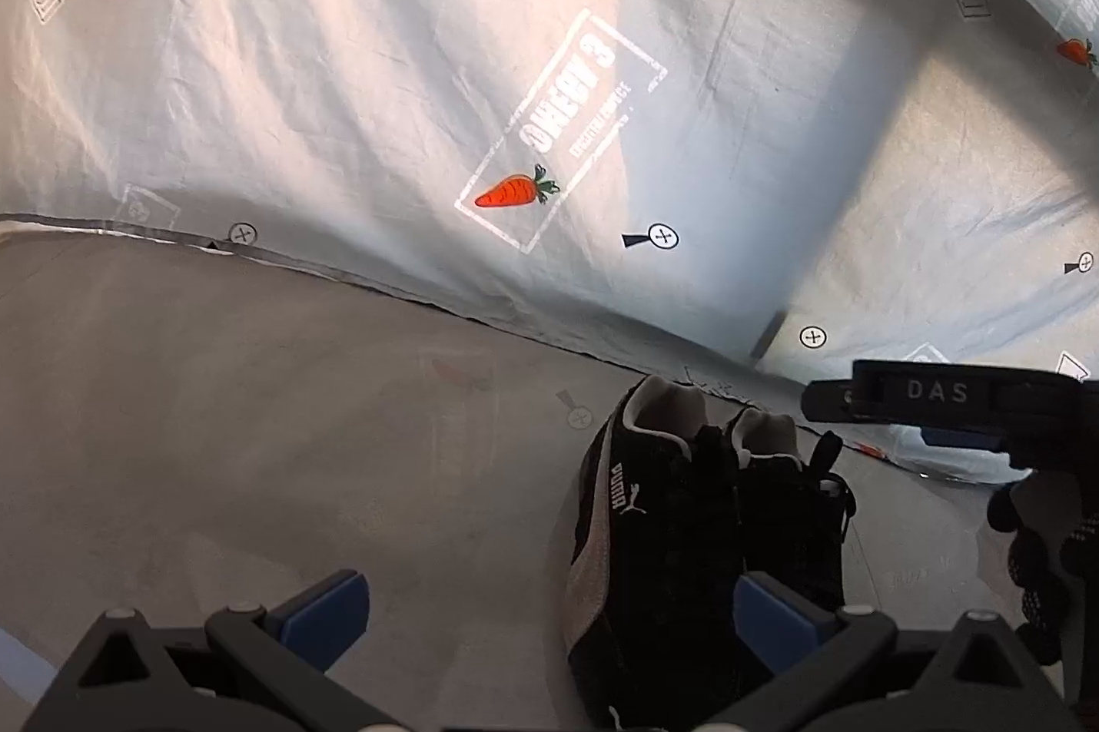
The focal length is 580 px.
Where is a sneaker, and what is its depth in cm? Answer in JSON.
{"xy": [657, 654], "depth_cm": 24.8}
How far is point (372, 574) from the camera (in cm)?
28.4
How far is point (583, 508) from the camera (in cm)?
33.9
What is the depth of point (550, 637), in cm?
29.1
